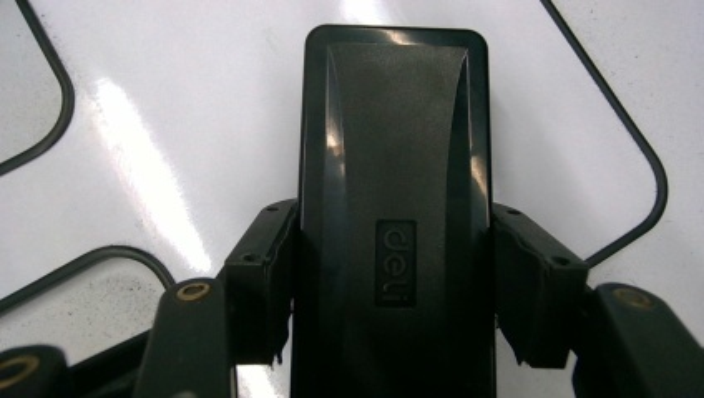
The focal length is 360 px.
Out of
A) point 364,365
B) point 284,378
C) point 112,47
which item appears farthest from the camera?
point 112,47

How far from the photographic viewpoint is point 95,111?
0.390ft

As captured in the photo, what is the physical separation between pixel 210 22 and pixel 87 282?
0.095 metres

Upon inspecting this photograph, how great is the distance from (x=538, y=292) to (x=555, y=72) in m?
0.098

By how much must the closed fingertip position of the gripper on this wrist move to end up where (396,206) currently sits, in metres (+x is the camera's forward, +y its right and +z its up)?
(-0.034, 0.001, 0.005)

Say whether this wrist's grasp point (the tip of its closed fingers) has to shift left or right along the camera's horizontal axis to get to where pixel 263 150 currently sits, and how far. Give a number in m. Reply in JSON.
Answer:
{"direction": "left", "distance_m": 0.038}

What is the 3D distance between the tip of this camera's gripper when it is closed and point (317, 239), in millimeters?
39

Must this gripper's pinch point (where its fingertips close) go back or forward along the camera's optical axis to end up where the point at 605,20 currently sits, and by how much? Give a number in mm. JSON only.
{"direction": "forward", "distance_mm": 21}

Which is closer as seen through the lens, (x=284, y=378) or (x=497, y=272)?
(x=497, y=272)

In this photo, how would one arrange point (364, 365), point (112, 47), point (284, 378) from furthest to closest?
point (112, 47), point (284, 378), point (364, 365)

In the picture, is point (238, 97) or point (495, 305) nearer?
point (495, 305)

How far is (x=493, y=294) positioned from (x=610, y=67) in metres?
0.109

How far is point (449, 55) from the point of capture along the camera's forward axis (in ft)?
0.280

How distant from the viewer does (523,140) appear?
0.402 feet

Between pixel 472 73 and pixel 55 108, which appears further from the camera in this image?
pixel 55 108

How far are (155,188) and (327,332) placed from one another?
0.079 metres

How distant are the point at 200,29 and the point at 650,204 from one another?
16.5 cm

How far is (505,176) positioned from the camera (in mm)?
120

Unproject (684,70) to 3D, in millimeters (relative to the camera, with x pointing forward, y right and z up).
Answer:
(132, 123, 47)

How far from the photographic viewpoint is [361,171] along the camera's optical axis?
0.080m

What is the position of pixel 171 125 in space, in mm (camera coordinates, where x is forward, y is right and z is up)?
(119, -59, 24)

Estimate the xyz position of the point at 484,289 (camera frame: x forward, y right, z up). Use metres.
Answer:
(0.075, 0.028, -0.019)

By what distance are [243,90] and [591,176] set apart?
0.122 meters

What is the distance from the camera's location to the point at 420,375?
2.81 inches

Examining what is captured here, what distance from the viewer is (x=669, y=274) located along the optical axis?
0.400ft

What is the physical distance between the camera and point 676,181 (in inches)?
4.97

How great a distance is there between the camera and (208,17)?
124 mm
